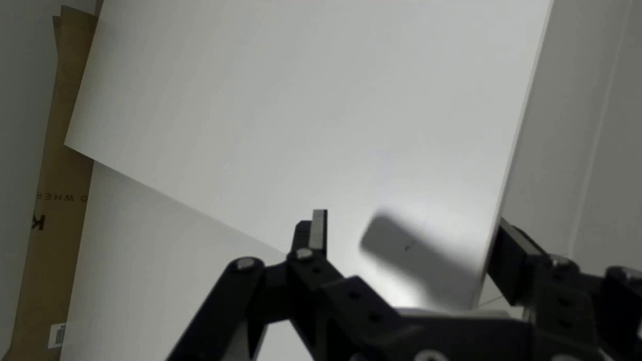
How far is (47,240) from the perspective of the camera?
655 mm

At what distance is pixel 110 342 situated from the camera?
56.0cm

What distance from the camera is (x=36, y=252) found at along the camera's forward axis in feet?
2.122

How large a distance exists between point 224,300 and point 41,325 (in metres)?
0.789

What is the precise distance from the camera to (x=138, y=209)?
1.818 feet

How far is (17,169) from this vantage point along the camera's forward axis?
73.8cm

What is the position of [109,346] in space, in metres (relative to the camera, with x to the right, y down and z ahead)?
(-0.333, 0.263, 0.562)

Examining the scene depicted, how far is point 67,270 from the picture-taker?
2.238 feet

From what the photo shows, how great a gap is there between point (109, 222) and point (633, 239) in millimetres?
724

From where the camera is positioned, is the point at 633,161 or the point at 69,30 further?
the point at 69,30

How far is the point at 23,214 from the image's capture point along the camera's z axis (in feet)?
2.507

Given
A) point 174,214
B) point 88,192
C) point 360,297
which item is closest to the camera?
point 360,297

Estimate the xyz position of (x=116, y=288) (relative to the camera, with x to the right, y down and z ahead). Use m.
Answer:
(-0.328, 0.174, 0.572)

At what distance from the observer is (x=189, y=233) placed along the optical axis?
18.16 inches

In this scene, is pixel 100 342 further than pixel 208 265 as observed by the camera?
Yes

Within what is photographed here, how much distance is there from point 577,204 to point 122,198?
2.119 ft

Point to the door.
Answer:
[315,109]

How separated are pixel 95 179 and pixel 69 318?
0.902 ft
